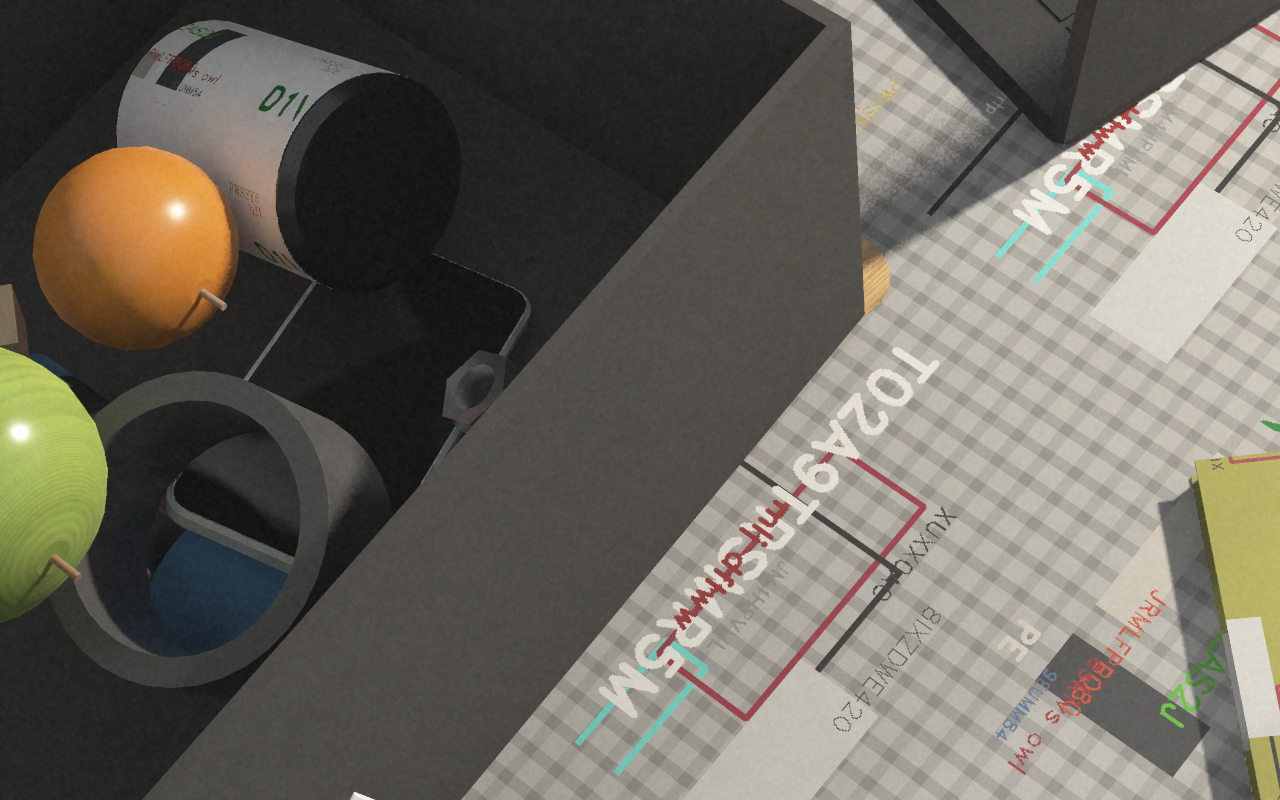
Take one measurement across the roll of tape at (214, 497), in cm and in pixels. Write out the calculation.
Actual size: about 9.6 cm
Edge pixels: (81, 649), (297, 405)
Size in pixels = sqrt((297 - 81)^2 + (649 - 405)^2) = 326 px
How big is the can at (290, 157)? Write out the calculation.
Actual size: about 12.6 cm
Edge pixels: (119, 104), (454, 209)
Size in pixels = sqrt((454 - 119)^2 + (209 - 104)^2) = 351 px
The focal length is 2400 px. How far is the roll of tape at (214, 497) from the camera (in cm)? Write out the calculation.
Depth = focal length * actual size / size in pixels = 2400 * 9.6 / 326 = 70.7 cm
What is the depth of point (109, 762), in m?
0.787
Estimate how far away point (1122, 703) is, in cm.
76.3
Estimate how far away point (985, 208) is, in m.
0.854
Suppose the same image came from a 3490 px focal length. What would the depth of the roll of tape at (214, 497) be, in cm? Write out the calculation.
Depth = focal length * actual size / size in pixels = 3490 * 9.6 / 326 = 102.8 cm
